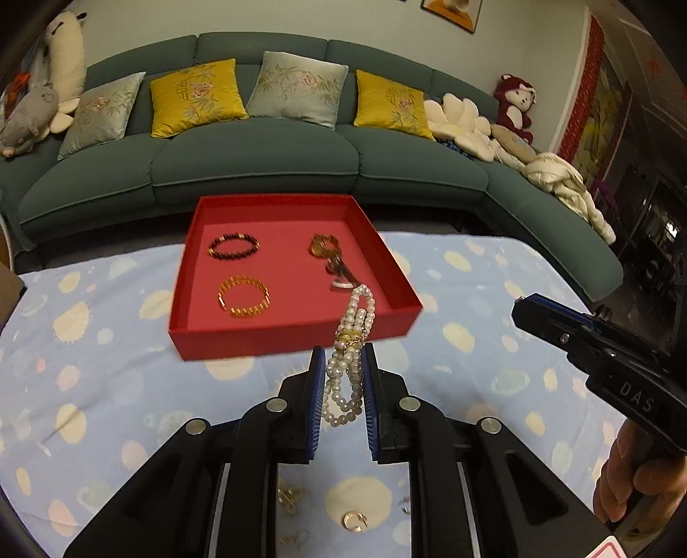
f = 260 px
Next, the distance between point (509, 137) and point (545, 441). [metres]
about 1.877 m

Find the distance between point (545, 441) and the camera. [metres]
about 0.209 m

Depth estimate for point (168, 349), please. [metres]
about 0.217 m

